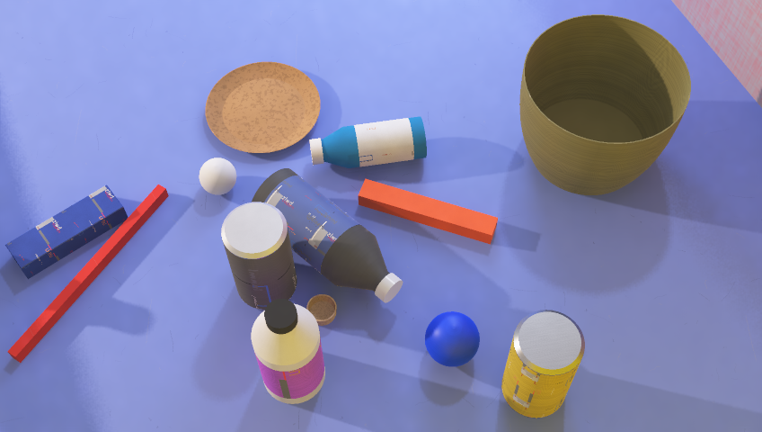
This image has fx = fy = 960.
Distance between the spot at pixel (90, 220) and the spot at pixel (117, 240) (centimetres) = 3.8 cm
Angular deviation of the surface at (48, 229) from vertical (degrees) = 90 deg
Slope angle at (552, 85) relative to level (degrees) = 75 deg
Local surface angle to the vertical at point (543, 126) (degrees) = 1 deg
